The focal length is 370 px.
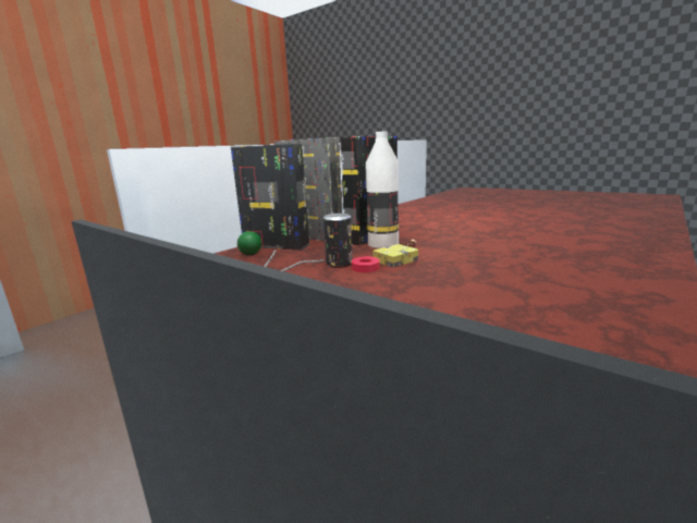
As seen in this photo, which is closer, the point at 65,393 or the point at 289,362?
the point at 289,362

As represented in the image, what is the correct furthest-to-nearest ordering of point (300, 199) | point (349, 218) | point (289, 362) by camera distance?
point (300, 199) → point (349, 218) → point (289, 362)

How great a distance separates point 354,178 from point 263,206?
0.27m

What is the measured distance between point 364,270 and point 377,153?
0.34 m

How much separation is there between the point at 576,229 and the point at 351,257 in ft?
2.49

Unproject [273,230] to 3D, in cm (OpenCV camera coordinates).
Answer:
(-21.5, -8.9, 106.7)

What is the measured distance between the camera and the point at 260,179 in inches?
40.64

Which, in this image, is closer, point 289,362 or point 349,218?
point 289,362

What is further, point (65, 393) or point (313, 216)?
point (65, 393)

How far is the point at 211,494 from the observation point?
682 mm

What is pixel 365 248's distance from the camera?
104.2 centimetres

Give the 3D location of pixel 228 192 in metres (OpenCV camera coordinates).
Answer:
(-0.442, -0.254, 1.360)

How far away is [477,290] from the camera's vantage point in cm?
71.9

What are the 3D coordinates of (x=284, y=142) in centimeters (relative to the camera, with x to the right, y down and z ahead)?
(-19.5, -36.4, 113.0)

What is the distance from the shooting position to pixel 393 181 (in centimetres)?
99.9

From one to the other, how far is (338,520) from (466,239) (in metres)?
0.84

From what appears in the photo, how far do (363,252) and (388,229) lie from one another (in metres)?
0.10

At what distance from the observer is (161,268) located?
22.26 inches

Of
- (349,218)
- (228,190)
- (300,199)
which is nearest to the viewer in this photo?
(349,218)

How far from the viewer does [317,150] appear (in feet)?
3.53

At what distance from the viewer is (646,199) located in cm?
161.7

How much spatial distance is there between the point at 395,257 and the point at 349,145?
354 mm

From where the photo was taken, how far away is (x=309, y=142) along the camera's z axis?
1081 millimetres
